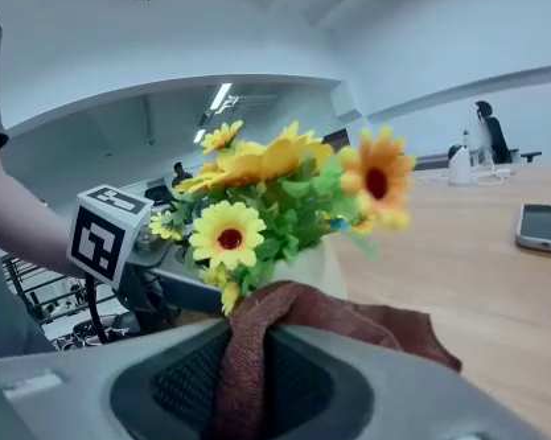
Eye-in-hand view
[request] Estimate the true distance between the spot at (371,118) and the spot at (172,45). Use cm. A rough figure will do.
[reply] 306
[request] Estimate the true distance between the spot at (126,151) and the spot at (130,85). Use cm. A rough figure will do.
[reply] 444
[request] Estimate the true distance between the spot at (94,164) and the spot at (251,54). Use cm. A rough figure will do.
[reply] 527
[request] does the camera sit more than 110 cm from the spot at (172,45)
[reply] yes
